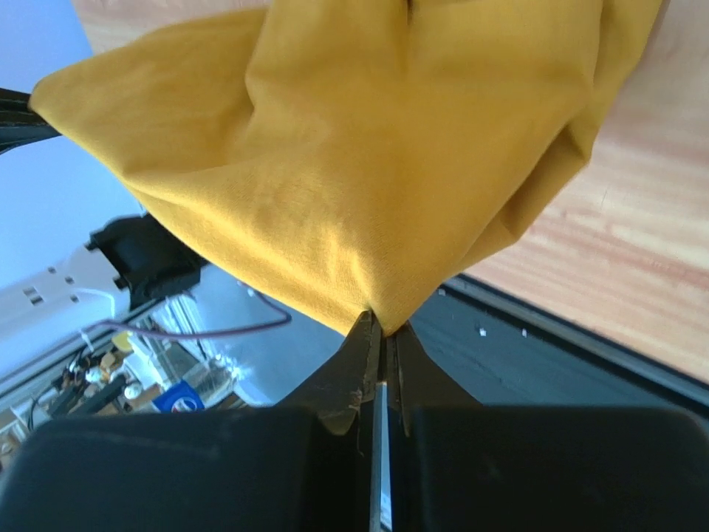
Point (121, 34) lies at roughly 53.1 centimeters from the camera.
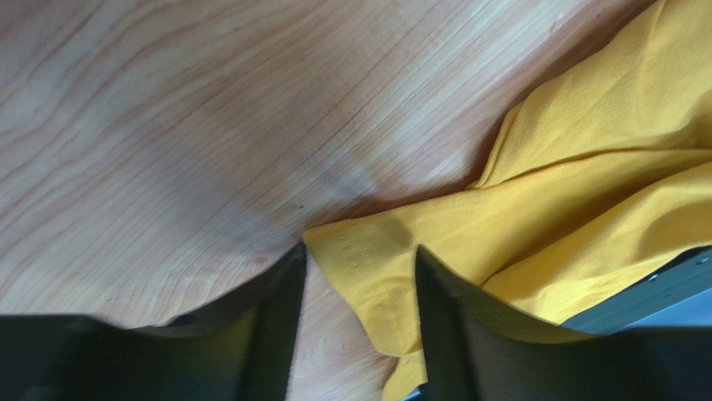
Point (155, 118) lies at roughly 9.2 centimeters from the camera.
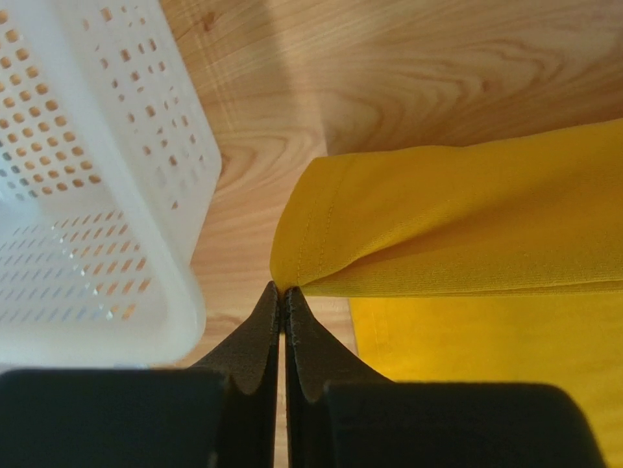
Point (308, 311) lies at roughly 11.3 centimeters from the camera.
